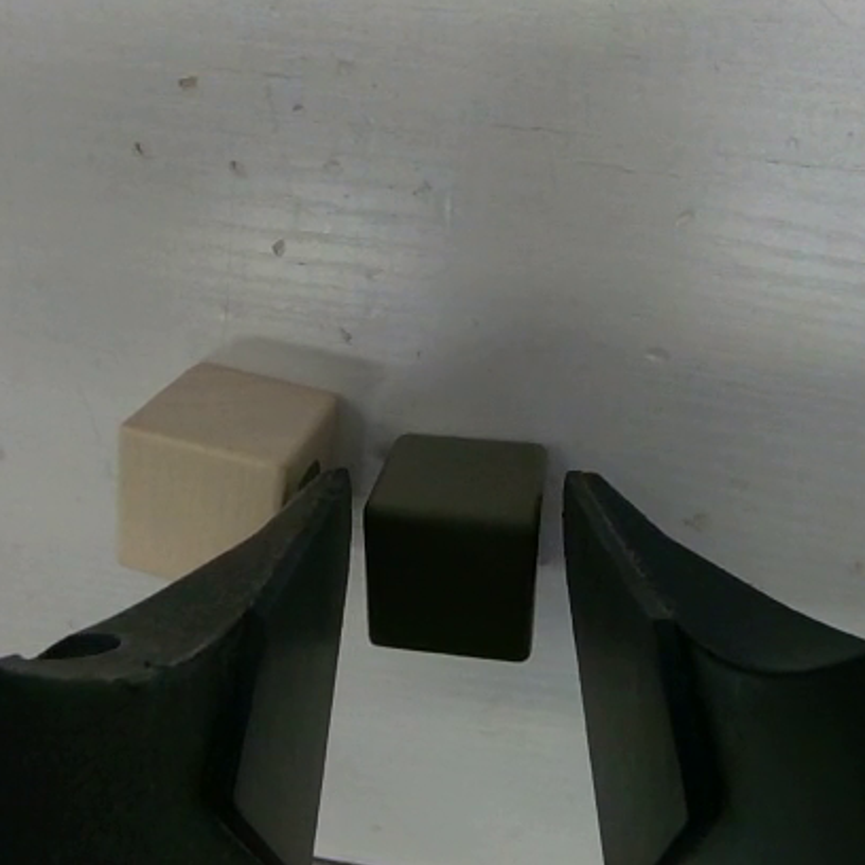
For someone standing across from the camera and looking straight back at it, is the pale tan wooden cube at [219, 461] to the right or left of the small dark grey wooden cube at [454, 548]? right
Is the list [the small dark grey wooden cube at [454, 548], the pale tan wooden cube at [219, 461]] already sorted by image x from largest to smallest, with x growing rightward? yes
